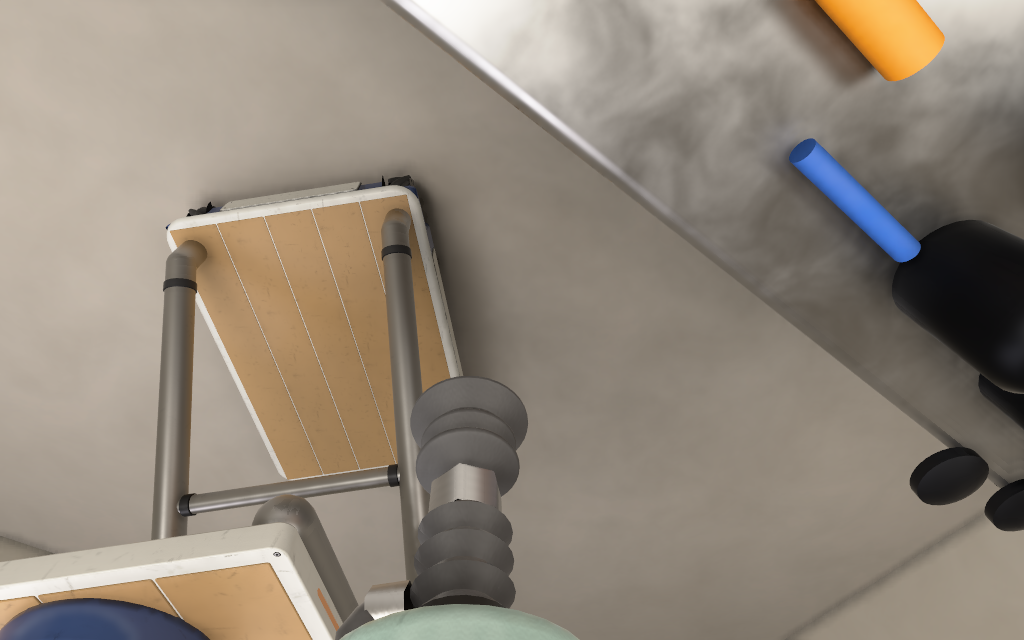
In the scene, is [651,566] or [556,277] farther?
[651,566]

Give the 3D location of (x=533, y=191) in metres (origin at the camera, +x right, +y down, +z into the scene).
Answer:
(0.048, -0.288, 1.290)

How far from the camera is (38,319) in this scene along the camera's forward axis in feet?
4.526

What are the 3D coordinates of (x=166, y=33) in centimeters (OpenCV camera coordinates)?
(-65.4, -54.3, 109.0)

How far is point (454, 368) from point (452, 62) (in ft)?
2.170

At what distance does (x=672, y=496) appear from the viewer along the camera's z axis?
5.988 feet

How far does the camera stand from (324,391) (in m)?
1.363

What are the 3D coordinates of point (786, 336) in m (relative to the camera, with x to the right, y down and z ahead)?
(0.731, 0.044, 1.534)

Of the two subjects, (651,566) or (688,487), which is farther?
(651,566)

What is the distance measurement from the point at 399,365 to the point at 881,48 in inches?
32.03

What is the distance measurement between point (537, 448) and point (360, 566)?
0.760 meters

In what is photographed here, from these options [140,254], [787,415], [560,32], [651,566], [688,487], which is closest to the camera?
[560,32]

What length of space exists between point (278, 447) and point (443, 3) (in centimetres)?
132.3

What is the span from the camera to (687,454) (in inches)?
68.30

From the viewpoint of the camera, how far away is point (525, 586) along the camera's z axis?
2.016 metres

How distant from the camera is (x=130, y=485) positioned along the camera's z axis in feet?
5.469

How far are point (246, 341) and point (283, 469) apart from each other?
392 mm

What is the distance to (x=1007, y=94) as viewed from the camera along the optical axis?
0.398 m

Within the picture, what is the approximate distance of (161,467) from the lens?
3.197 feet

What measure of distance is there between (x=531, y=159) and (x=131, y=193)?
2.839 feet

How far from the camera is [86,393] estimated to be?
1.496 metres

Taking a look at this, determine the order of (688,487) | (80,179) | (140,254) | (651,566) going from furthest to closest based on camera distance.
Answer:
(651,566)
(688,487)
(140,254)
(80,179)

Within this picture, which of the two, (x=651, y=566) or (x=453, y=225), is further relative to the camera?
(x=651, y=566)
